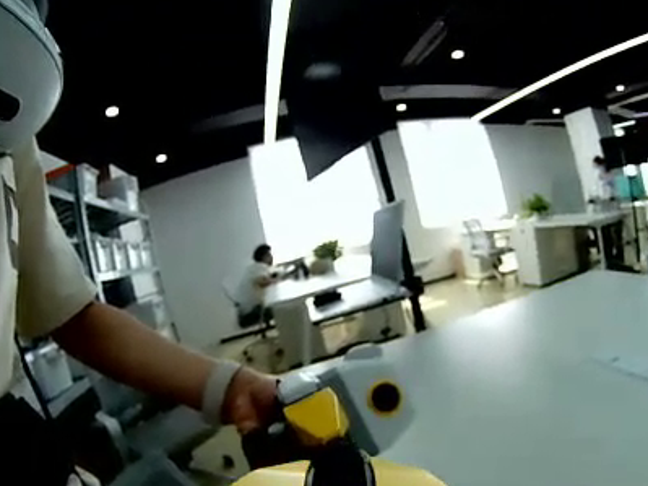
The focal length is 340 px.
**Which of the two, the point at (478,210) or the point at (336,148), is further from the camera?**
The point at (478,210)

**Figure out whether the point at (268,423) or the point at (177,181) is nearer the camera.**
The point at (268,423)

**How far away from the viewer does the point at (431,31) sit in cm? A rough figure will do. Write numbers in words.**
Three hundred seven centimetres

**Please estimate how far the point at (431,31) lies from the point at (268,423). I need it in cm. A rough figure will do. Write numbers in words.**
Three hundred ninety centimetres

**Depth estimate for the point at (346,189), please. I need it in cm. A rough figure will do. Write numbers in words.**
Four hundred sixty-six centimetres

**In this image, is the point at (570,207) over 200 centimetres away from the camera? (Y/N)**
Y

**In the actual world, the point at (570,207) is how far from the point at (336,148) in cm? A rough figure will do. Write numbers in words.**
Six hundred two centimetres

